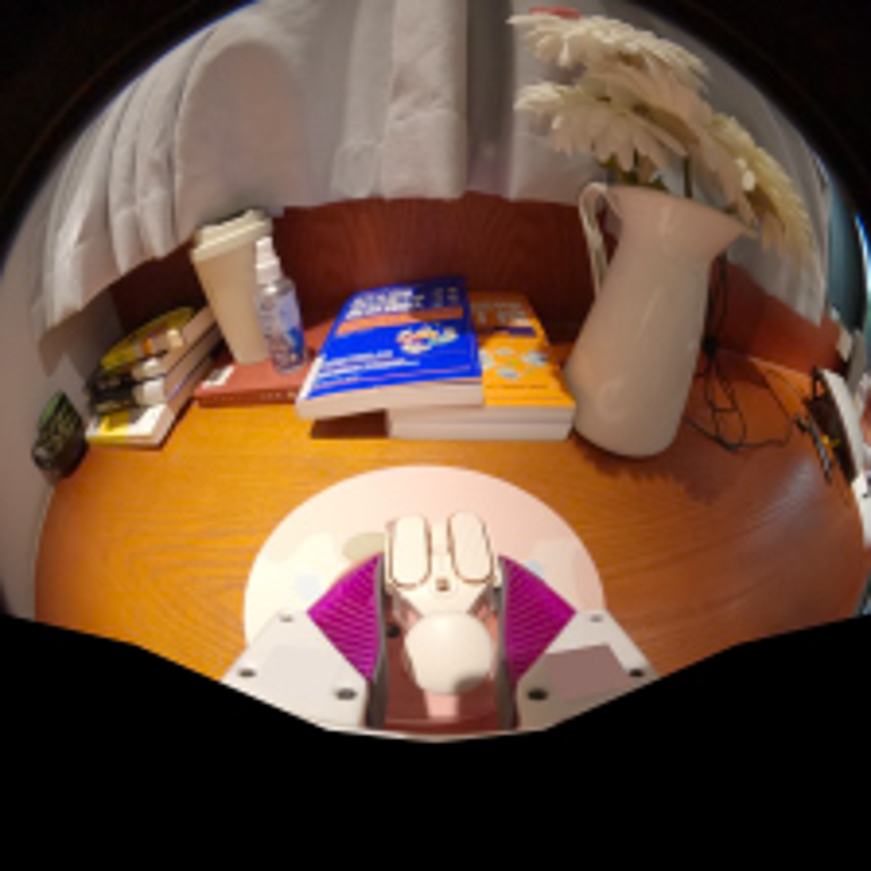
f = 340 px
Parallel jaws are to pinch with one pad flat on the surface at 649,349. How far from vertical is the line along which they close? 79 degrees
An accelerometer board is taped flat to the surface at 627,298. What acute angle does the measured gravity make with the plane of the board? 8 degrees
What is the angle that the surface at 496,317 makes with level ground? 1 degree
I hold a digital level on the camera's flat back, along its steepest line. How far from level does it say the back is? 44 degrees
